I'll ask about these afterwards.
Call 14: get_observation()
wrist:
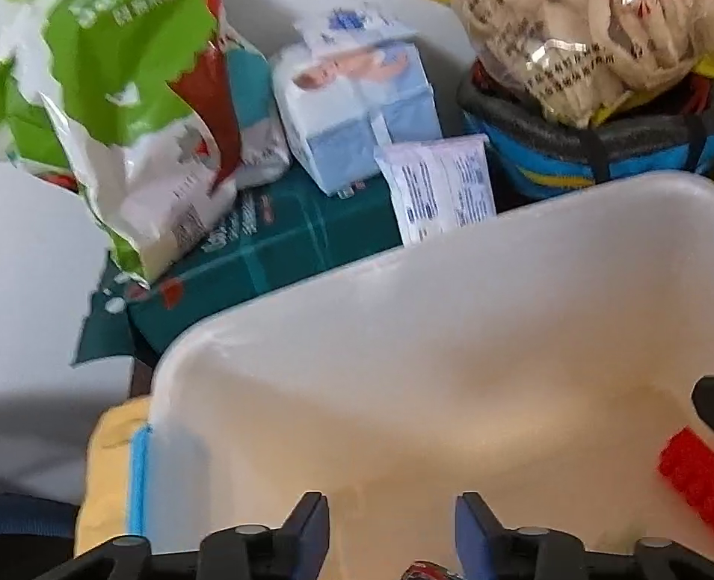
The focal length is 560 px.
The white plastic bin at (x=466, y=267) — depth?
roughly 244 mm

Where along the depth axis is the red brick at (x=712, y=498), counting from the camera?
roughly 230 mm

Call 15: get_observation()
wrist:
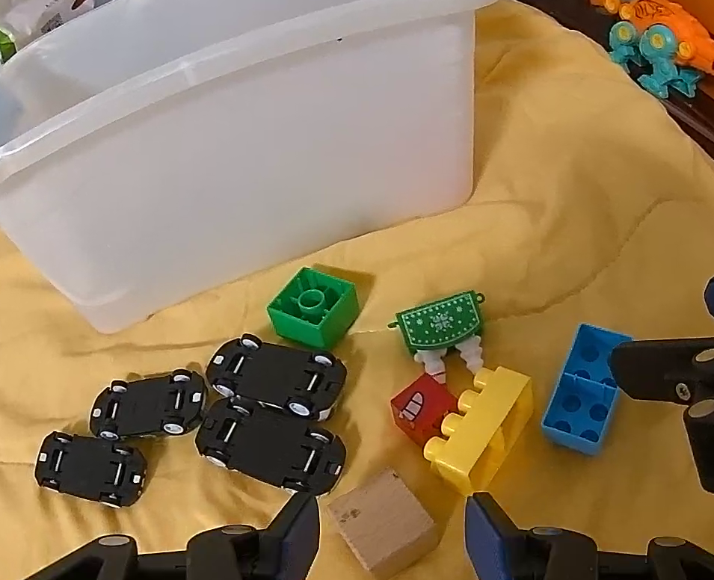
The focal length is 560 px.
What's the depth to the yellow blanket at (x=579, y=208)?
roughly 274 mm

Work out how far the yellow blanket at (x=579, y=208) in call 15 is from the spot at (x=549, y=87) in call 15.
roughly 129 mm

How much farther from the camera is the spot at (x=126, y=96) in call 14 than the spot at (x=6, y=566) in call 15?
141 mm

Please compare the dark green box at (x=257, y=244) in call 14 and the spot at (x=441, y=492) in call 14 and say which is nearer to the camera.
the spot at (x=441, y=492) in call 14

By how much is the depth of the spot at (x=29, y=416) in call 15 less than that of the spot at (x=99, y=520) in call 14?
79 mm

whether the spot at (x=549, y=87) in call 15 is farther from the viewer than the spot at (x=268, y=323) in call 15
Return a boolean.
true

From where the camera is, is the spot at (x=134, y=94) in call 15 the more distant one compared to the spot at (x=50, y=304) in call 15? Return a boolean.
false

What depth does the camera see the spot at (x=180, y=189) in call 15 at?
roughly 248 mm

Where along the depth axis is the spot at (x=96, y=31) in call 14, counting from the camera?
roughly 328 mm

